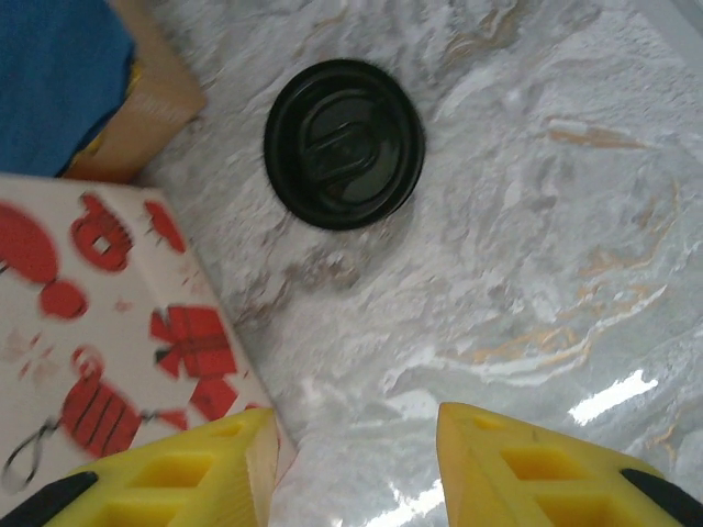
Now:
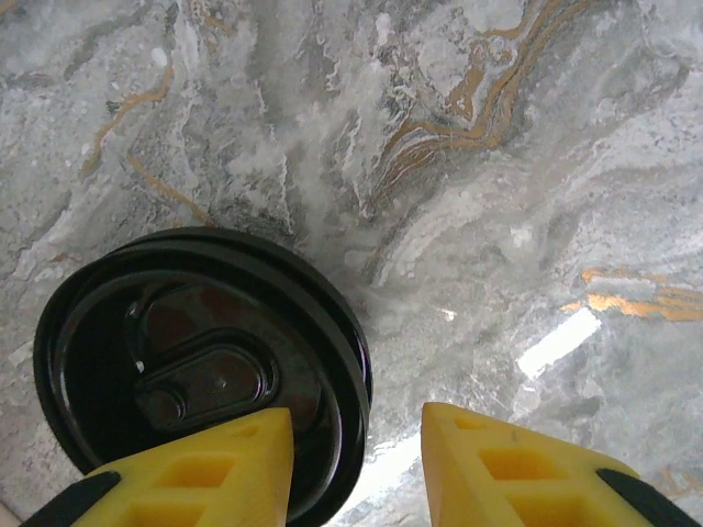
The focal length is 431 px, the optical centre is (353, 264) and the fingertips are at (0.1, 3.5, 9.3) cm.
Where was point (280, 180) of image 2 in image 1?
[391, 62]
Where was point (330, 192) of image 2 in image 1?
[415, 69]
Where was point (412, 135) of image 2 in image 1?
[460, 41]
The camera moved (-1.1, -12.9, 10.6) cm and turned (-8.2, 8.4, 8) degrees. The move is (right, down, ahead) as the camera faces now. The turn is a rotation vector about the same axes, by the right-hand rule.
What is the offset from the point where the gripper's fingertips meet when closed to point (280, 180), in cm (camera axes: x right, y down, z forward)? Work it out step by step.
Match in image 1: (391, 62)
Lens distortion: small
With the camera's turn undone = (391, 62) rotated by (8.2, -8.4, -8) degrees = (293, -19)
Shift in y = -19 - 180 = -199 px
Pixels from centre = -19 - 264 = -283 px
Depth = (focal length * move down - pixels from centre * move ahead) / shift = (431 * (-12.9) - (-283) * 10.6) / (-199) = (-5559.9 - (-2999.8)) / (-199) = -2560.1 / (-199) = 12.9 cm
Right of the camera = (x - centre x) * depth / focal length = (280 - 353) * 12.9 / 431 = -2.2 cm
Down from the camera = (y - centre y) * depth / focal length = (180 - 264) * 12.9 / 431 = -2.5 cm
Offset = (right, down, depth) - fingertips = (-2.2, -2.5, 12.9) - (0.1, 3.5, 9.3) = (-2.3, -6.0, 3.6) cm
Between the fingers? no
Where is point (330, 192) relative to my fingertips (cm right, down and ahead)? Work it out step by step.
Match in image 1: (415, 69)
Lens distortion: small
With the camera's turn undone = (415, 69) rotated by (8.2, -8.4, -8) degrees = (320, -12)
Shift in y = -12 - 192 = -204 px
Pixels from centre = -12 - 264 = -276 px
Depth = (focal length * move down - pixels from centre * move ahead) / shift = (431 * (-12.9) - (-276) * 10.6) / (-204) = (-5559.9 - (-2925.6)) / (-204) = -2634.3 / (-204) = 12.9 cm
Right of the camera = (x - centre x) * depth / focal length = (330 - 353) * 12.9 / 431 = -0.7 cm
Down from the camera = (y - centre y) * depth / focal length = (192 - 264) * 12.9 / 431 = -2.2 cm
Offset = (right, down, depth) - fingertips = (-0.7, -2.2, 12.9) - (0.1, 3.5, 9.3) = (-0.8, -5.7, 3.6) cm
Between the fingers? no
